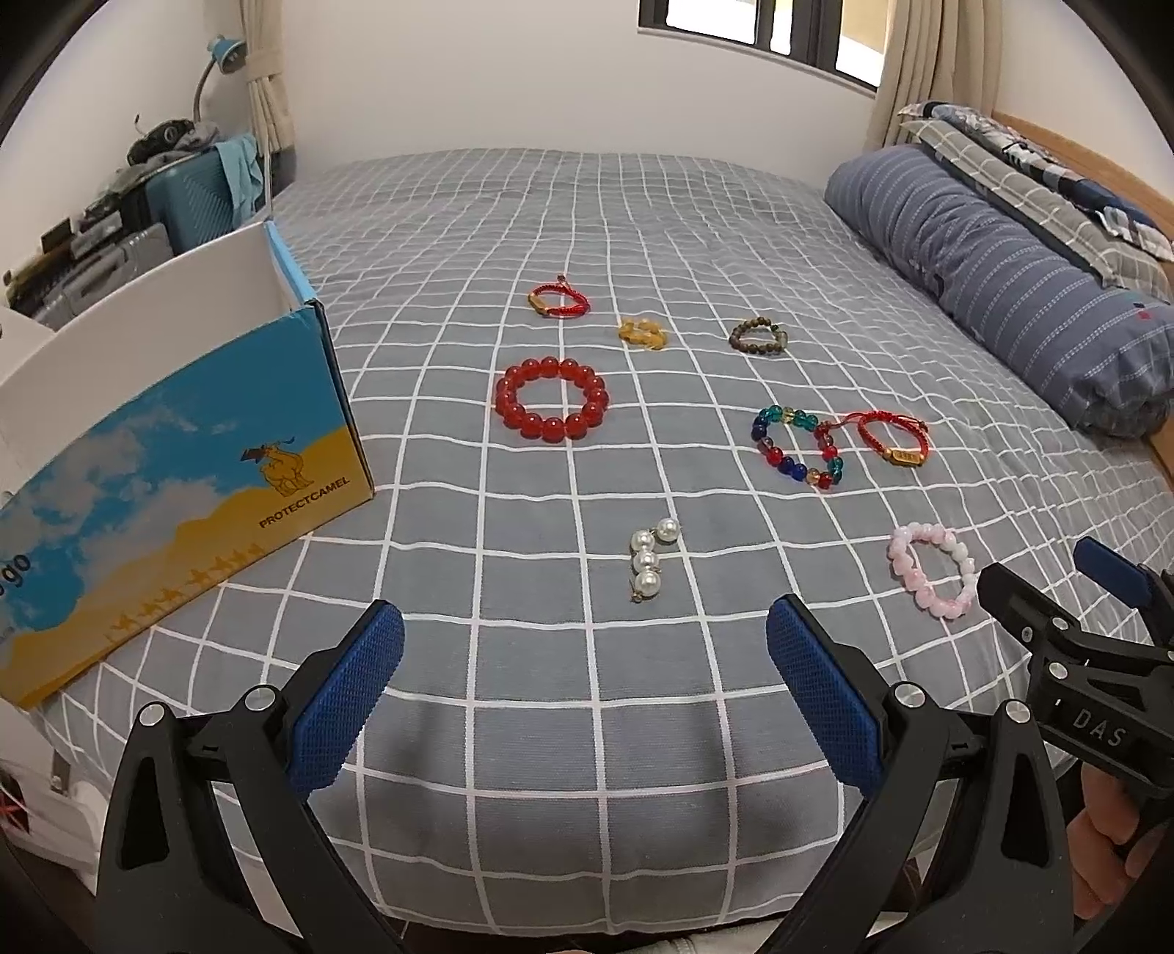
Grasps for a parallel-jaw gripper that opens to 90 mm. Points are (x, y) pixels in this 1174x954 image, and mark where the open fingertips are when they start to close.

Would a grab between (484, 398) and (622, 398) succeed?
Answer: Yes

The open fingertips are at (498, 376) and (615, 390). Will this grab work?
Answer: Yes

